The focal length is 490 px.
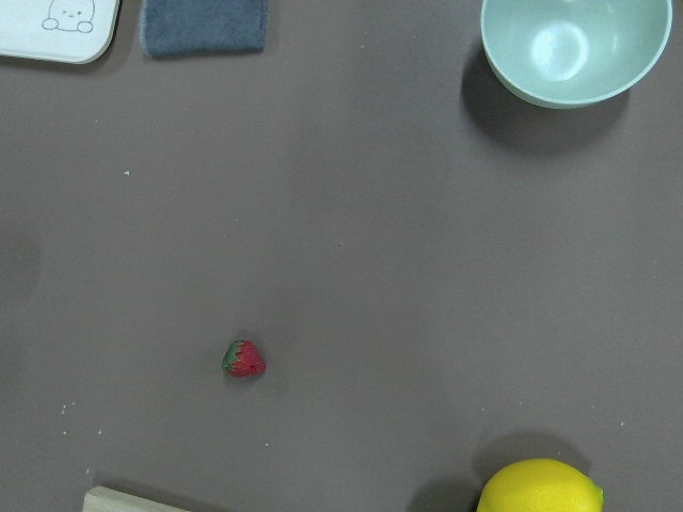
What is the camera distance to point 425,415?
417 mm

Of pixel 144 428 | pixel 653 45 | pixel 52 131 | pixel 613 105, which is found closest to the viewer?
pixel 653 45

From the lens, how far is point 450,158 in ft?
1.41

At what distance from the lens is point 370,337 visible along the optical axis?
0.43 meters

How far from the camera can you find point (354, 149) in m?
0.44

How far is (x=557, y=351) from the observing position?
0.40 meters

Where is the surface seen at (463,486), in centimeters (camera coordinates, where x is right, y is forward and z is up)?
(10.0, 40.8, -19.2)

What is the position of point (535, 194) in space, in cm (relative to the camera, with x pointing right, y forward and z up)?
(16.1, 41.4, 5.0)

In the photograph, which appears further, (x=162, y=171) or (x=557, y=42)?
(x=162, y=171)

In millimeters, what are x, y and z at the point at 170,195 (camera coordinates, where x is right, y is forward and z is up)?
(-165, 472, 56)

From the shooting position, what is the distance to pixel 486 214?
420 mm

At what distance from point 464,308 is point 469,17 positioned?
25.6 cm

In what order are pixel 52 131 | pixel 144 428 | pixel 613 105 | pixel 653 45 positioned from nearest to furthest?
1. pixel 653 45
2. pixel 613 105
3. pixel 144 428
4. pixel 52 131

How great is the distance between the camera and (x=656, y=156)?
15.74 inches

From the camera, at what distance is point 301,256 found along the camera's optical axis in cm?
44.5

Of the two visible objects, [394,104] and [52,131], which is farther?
[52,131]

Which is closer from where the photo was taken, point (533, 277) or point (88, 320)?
point (533, 277)

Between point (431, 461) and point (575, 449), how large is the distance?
11.5cm

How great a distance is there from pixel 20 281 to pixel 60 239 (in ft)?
0.20

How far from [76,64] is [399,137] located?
1.110ft

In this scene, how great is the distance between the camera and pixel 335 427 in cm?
42.9

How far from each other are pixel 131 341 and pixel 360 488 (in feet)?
0.82

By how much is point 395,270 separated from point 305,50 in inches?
8.68
